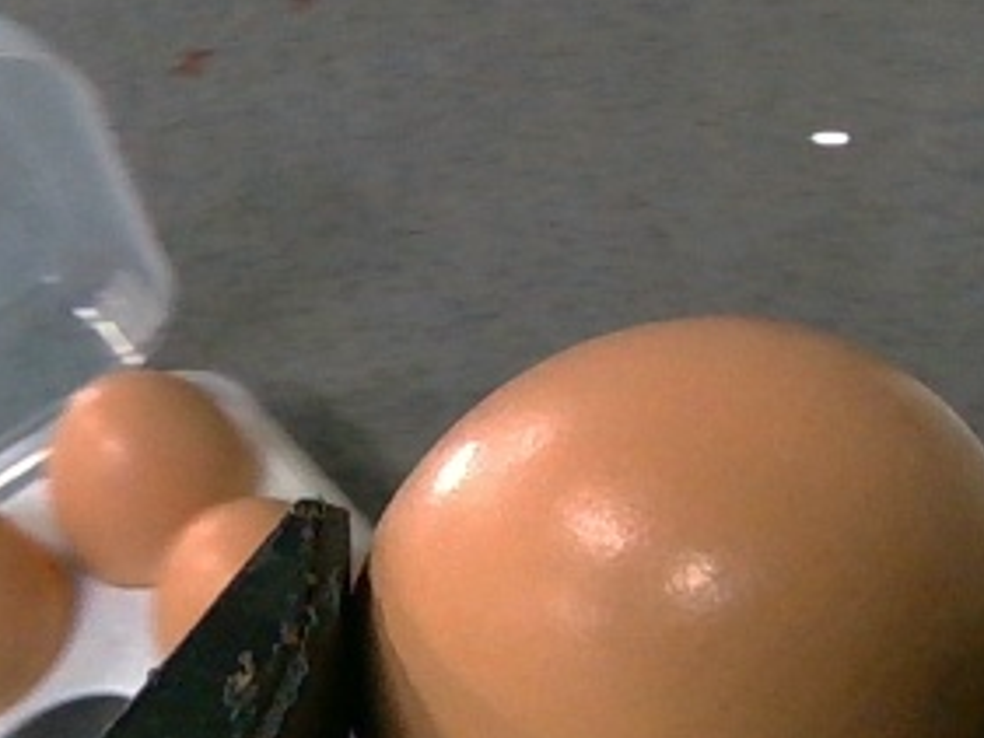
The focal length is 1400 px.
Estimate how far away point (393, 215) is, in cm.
41.4
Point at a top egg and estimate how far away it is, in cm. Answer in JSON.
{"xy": [145, 452], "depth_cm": 28.3}
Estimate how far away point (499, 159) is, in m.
0.43
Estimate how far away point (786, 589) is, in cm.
8.0
